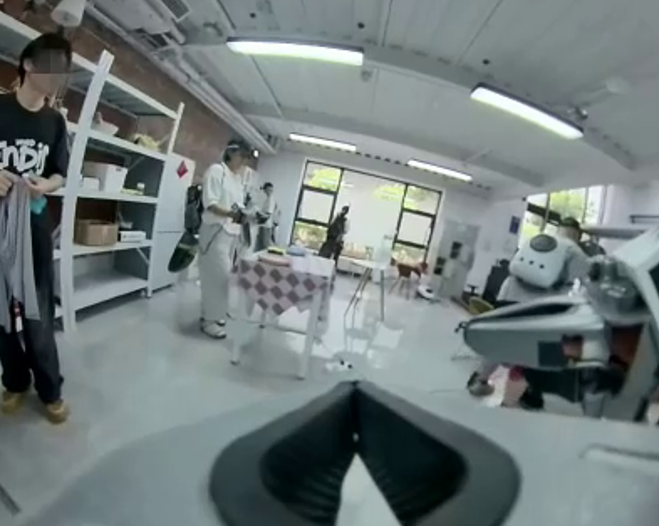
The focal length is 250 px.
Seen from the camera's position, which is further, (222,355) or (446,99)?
(446,99)

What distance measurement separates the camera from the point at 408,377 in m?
2.066

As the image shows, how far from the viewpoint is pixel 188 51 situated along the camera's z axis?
2.416 meters

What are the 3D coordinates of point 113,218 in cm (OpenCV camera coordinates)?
(-236.9, -47.3, 229.2)

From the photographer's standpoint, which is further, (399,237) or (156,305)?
(399,237)

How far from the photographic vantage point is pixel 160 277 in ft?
8.584

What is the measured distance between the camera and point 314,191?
513.9 cm

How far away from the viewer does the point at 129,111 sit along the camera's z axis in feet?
6.765

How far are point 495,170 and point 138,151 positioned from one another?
508.0 cm

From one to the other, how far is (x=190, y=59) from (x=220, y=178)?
2329mm

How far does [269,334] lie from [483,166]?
4309 mm

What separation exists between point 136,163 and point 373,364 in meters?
3.215

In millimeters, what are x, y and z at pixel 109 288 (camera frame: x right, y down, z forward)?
(-2073, 251, 1980)

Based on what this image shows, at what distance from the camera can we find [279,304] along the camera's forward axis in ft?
5.760

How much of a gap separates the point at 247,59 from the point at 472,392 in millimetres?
4392

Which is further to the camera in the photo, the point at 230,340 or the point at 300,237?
the point at 300,237

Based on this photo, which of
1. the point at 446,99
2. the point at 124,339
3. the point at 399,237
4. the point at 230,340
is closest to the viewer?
the point at 124,339

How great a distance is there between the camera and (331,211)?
16.911ft

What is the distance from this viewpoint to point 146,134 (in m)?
2.438

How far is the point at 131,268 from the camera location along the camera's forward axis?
7.930 feet

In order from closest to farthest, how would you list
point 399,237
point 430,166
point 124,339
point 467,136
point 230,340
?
point 124,339 < point 230,340 < point 467,136 < point 430,166 < point 399,237

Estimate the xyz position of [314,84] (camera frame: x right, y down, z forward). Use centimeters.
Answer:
(-23.0, -244.2, 302.6)

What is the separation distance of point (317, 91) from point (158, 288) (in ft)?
11.051
